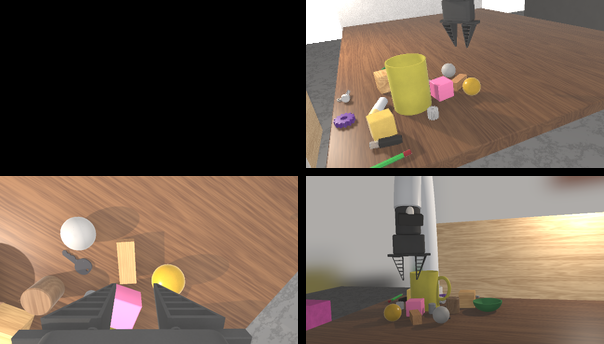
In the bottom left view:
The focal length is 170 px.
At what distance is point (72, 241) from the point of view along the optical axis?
182mm

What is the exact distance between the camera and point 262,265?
25.5 centimetres

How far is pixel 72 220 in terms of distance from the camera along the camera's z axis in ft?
0.60

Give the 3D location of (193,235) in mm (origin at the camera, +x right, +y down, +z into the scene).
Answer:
(59, -34, 233)

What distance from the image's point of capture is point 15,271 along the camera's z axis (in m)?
0.23

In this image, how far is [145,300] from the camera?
0.26 metres

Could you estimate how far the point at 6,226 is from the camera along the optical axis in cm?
20.7

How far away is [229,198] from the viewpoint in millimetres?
223

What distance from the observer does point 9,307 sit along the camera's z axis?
9.20 inches

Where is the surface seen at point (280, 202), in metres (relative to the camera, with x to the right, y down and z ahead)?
(0.171, -0.076, 0.230)

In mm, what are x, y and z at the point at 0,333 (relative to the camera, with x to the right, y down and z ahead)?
(-178, 87, 199)

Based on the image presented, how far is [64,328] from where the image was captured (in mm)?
74

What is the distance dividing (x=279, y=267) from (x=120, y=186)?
0.820 ft
